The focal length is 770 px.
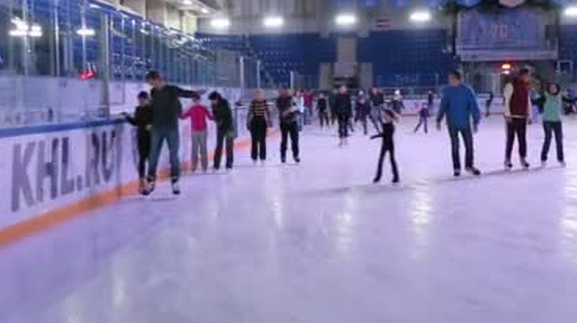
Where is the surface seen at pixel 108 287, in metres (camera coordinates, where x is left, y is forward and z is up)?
(1.15, 4.83, -0.81)

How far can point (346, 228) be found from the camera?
701cm

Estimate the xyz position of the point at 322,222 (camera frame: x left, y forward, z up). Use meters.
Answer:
(-0.32, 7.38, -0.58)

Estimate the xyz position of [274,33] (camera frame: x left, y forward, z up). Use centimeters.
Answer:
(82, 4379, 731)

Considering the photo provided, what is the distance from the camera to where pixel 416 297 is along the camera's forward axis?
180 inches

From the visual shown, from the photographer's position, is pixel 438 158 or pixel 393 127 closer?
pixel 393 127

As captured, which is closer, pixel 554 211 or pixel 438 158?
pixel 554 211

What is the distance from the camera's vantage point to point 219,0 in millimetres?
43525

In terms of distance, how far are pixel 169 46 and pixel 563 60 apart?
33.2m

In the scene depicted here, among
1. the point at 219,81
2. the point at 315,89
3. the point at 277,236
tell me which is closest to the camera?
the point at 277,236

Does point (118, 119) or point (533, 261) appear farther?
point (118, 119)

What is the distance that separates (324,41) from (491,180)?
112 ft

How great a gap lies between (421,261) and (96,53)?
5.94m

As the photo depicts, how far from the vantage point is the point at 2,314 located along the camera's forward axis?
13.9ft

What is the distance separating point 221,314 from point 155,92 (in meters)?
5.38

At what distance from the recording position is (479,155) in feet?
49.3

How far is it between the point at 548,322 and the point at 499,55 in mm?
39910

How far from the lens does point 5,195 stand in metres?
6.62

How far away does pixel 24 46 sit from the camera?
8.06 meters

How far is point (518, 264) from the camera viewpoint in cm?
546

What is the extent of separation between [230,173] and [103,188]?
11.7ft

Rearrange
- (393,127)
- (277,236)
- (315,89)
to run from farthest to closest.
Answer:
(315,89) > (393,127) > (277,236)

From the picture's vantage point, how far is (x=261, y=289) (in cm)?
479
